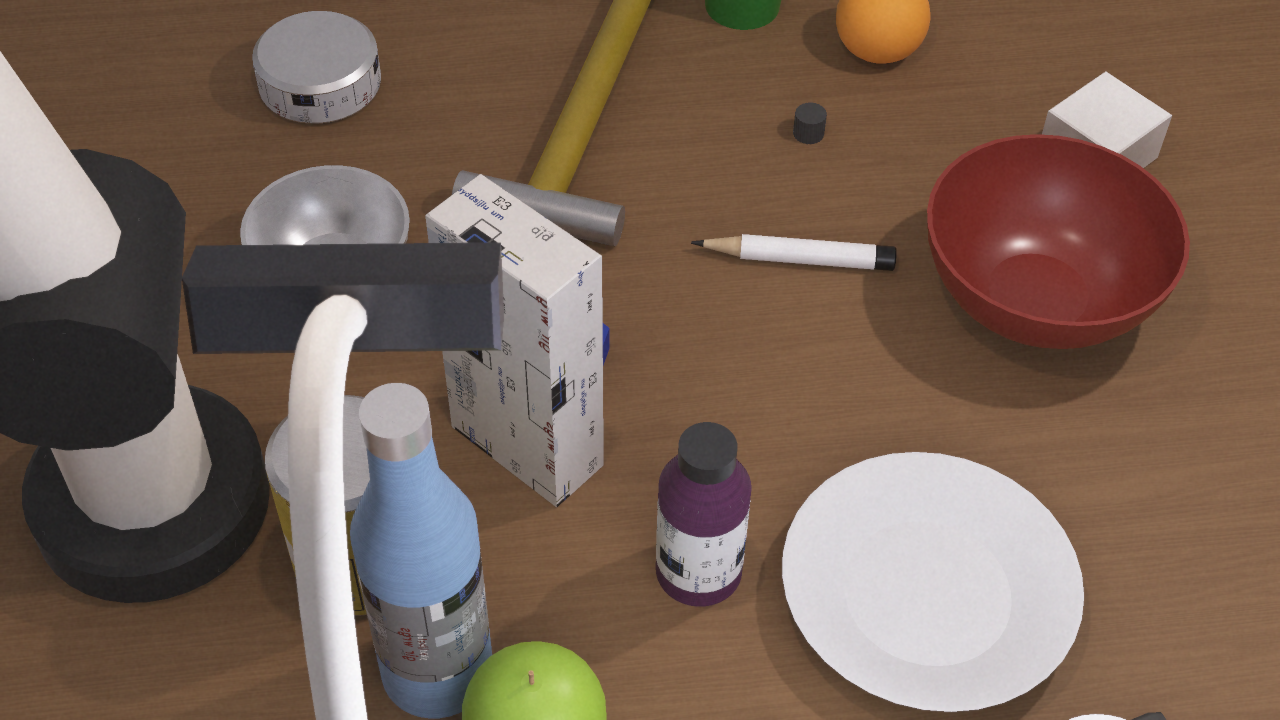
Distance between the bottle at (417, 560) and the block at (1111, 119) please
~59.3 centimeters
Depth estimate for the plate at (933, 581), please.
~95.1 centimeters
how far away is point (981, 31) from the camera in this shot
~124.5 centimeters
